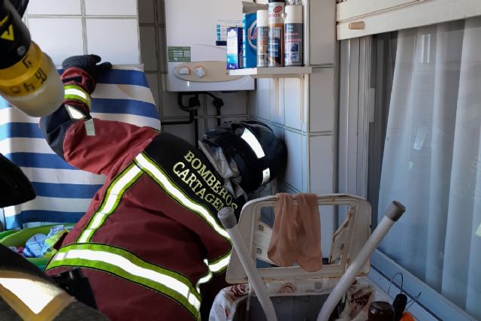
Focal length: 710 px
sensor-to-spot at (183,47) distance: 10.4 ft
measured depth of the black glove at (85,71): 8.8 ft
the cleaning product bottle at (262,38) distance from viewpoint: 8.5 ft
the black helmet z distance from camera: 9.0 ft
